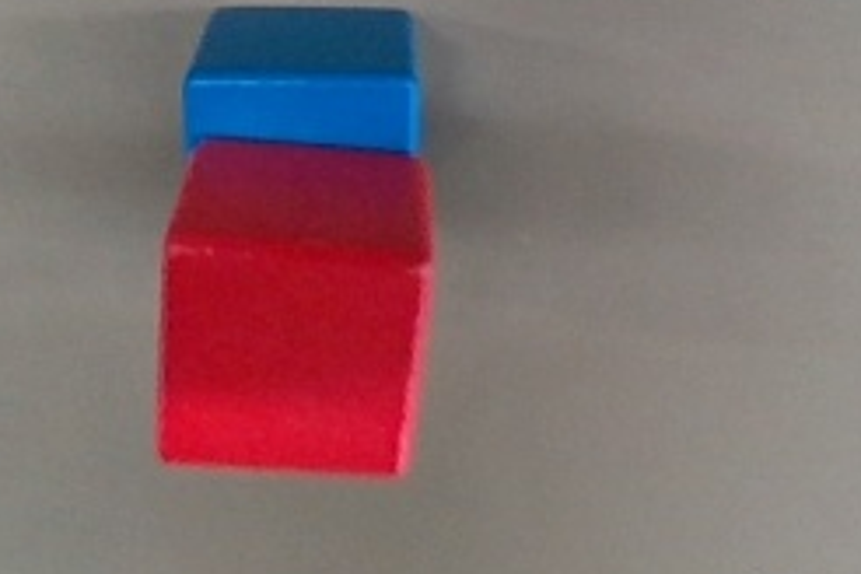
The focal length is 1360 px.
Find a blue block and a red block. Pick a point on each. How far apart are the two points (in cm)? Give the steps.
Blue block: at (281, 71), depth ≈ 29.3 cm
Red block: at (299, 257), depth ≈ 24.8 cm
Gap across the image ≈ 3.7 cm
Depth gap = 29.3 - 24.8 = 4.5 cm
Total distance = √(gap across the image² + depth gap²) = √(3.7² + 4.5²) = 5.8 cm
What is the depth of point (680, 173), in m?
0.349
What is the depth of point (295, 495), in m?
0.381
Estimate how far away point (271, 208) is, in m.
0.263
